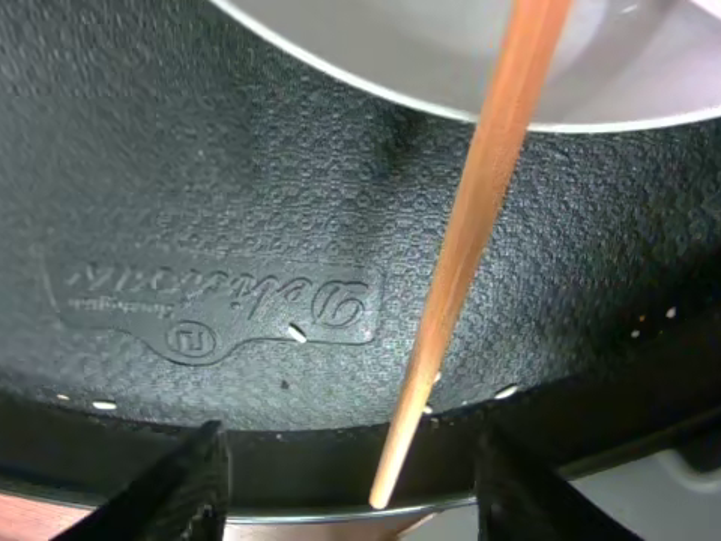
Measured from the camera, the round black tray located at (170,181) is 107 mm away.
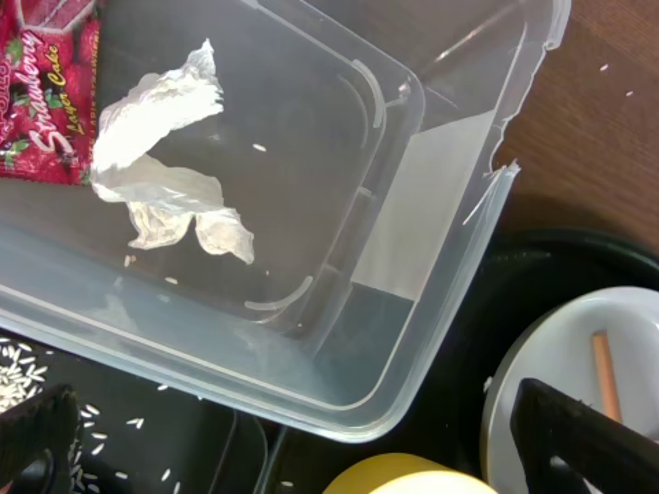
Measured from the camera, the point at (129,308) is 185 mm away.
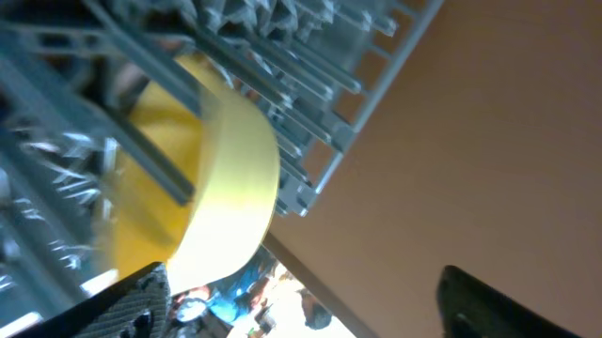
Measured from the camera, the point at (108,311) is 67 mm away.
